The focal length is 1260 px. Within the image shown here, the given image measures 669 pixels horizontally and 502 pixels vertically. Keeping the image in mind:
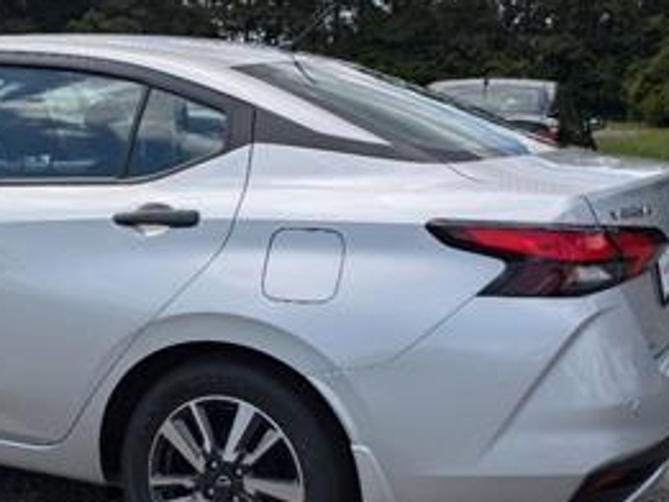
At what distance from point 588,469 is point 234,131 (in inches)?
51.0

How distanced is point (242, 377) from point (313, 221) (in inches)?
18.0

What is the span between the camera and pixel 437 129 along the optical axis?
153 inches

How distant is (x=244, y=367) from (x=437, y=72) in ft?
251

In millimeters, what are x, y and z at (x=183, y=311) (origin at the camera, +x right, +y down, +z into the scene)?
(-406, 162, 3371)

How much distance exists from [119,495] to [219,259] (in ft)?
4.43

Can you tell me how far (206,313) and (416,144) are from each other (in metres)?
0.77

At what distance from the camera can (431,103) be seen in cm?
432

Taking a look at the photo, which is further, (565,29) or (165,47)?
(565,29)

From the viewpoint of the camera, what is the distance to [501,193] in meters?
3.29

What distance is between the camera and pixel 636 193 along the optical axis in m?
3.55

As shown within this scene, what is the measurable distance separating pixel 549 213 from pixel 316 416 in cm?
78

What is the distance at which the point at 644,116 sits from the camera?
44364 mm

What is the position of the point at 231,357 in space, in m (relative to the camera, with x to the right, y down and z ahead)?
(-0.28, 0.29, 3.40)

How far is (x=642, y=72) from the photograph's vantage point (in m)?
48.8

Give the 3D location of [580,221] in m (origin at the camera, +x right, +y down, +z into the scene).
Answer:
(0.60, -0.07, 3.23)

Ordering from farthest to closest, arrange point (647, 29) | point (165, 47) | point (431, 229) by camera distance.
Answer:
point (647, 29) → point (165, 47) → point (431, 229)

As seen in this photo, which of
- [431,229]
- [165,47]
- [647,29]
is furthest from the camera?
[647,29]

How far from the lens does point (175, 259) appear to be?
3411 mm

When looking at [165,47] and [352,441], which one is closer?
[352,441]

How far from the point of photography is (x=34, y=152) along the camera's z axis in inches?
148

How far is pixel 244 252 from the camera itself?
3.35 meters
